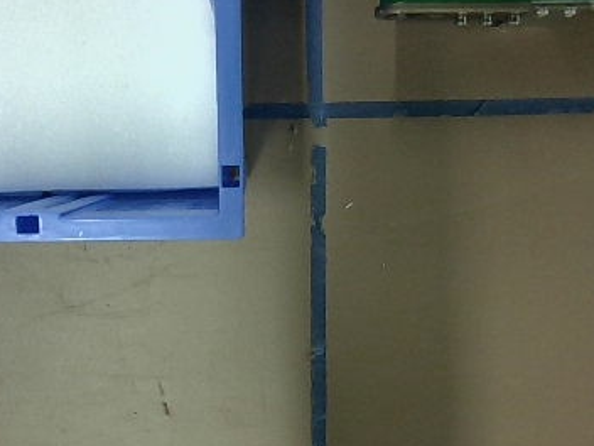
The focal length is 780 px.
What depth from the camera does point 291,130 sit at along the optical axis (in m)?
0.50

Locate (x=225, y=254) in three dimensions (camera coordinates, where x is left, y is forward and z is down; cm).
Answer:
(4.7, 50.8, 2.0)

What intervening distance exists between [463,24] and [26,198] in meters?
0.29

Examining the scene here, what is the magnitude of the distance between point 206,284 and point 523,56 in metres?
0.25

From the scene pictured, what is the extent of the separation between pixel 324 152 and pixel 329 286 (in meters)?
0.09

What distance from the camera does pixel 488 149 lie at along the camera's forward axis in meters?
0.51

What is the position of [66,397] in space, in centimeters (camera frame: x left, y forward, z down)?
(15.4, 51.3, 11.7)

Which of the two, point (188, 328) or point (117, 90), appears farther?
point (188, 328)

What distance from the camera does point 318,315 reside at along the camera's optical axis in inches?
20.26

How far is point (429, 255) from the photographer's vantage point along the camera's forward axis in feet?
1.69

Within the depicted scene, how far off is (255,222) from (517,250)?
0.17m

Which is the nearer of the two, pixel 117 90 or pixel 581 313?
pixel 117 90

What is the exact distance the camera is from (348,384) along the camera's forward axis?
52.0cm

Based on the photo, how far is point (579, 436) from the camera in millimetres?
530

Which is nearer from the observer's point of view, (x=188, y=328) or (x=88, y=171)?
(x=88, y=171)

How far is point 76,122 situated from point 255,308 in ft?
0.54

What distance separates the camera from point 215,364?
515 millimetres

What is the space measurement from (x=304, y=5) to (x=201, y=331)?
219 mm

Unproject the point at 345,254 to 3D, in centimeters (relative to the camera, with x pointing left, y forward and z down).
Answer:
(-3.1, 51.2, 2.1)

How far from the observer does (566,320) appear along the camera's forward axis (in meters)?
0.52

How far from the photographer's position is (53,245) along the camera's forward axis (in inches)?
19.78
